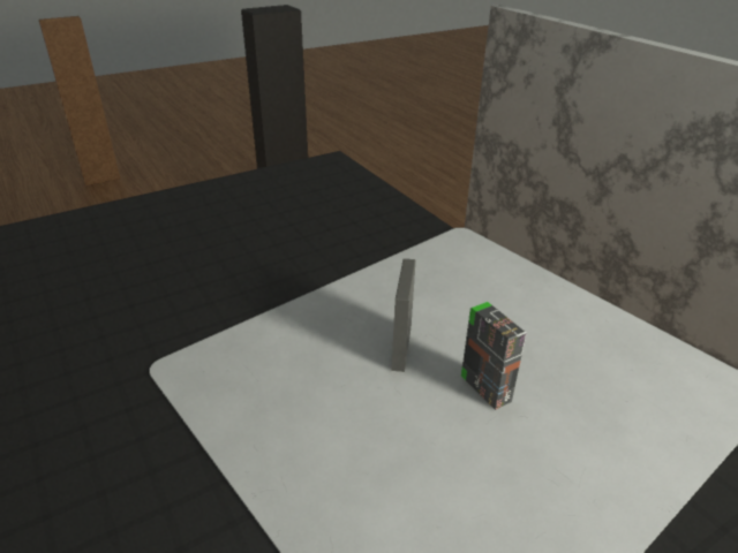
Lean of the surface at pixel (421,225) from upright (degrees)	90
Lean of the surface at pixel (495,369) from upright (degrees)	0
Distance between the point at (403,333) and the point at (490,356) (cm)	7.9
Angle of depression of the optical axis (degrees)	34
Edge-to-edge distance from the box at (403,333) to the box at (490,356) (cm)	5.2
